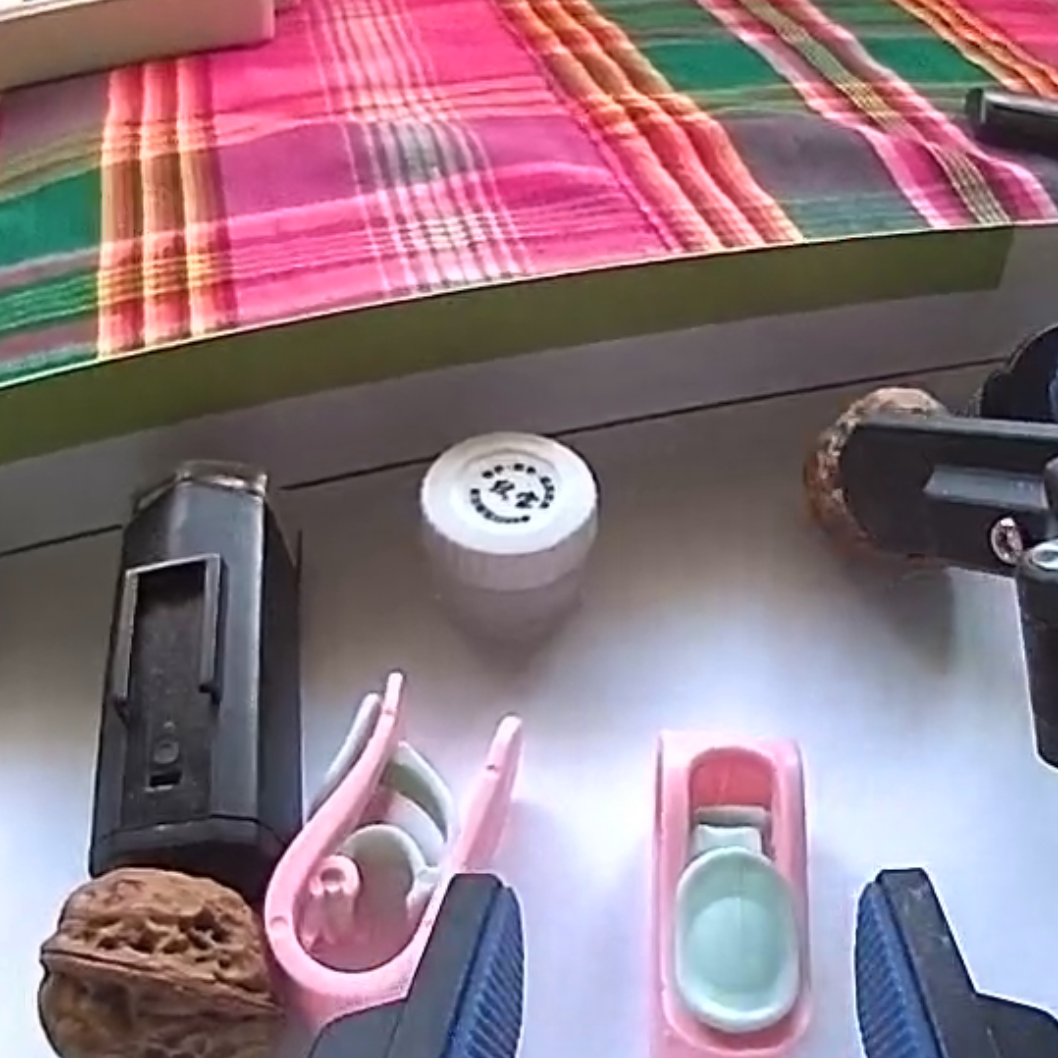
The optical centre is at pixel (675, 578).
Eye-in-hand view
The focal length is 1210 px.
The camera defines the axes x right, y up, z forward. What's the position of the pink clip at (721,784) relative to it in cm?
0.5, -2.3, 15.2
